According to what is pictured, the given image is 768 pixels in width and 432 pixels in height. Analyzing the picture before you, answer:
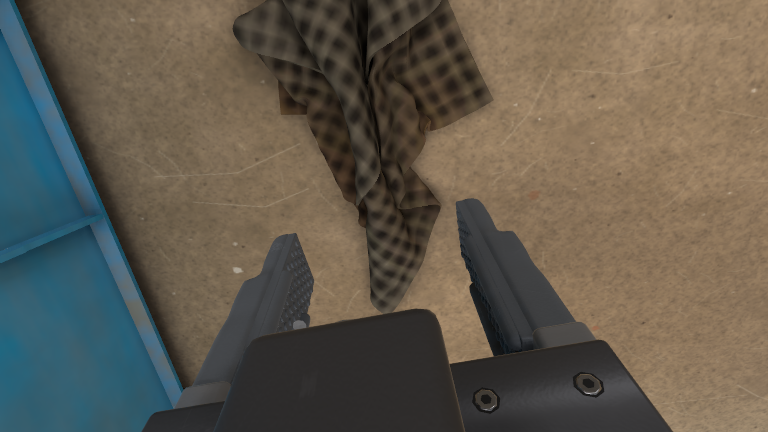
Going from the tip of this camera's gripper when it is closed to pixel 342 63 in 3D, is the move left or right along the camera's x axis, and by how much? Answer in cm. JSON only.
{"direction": "left", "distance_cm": 2.0}

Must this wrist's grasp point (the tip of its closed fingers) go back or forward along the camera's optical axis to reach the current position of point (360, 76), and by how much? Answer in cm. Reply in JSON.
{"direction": "forward", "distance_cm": 3.2}

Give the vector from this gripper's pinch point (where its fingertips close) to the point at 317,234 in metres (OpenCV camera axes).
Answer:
(-0.045, 0.001, 0.088)

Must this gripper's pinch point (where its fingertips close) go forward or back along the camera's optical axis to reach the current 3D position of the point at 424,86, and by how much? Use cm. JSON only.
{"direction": "forward", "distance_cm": 5.6}

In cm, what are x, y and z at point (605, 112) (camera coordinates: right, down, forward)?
(13.9, -6.5, 21.9)

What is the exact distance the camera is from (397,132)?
21.6cm

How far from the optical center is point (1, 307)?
17.2 centimetres

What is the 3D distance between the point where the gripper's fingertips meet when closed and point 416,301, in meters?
0.120

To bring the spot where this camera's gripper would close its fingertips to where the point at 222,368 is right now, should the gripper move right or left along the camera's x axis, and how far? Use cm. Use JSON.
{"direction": "left", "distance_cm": 4.2}

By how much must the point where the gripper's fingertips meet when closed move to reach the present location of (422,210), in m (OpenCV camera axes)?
(0.028, -0.016, 0.081)

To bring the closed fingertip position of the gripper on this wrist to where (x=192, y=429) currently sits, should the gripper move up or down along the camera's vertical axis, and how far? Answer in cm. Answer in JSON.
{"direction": "down", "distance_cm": 3.0}

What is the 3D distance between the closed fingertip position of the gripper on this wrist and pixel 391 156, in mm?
79

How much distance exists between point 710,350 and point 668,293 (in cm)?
7.0

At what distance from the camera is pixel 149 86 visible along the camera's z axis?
0.215 meters

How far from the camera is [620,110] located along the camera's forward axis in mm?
219

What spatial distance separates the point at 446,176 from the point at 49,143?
0.244 meters

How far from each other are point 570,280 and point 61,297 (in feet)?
1.079

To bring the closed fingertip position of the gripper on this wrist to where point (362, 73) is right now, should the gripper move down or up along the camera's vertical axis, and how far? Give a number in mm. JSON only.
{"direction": "up", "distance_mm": 91}

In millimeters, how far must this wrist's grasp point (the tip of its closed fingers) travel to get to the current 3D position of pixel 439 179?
92

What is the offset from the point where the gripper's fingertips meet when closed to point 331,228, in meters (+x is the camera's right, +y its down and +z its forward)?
(-0.035, -0.003, 0.087)
